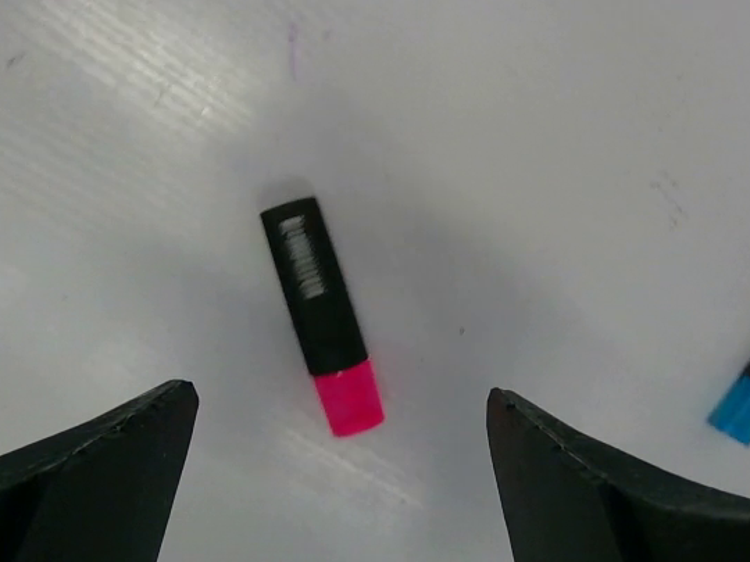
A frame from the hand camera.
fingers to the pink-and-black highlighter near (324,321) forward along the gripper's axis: 6.6 cm.
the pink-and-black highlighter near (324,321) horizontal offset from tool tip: Left: 0.9 cm.
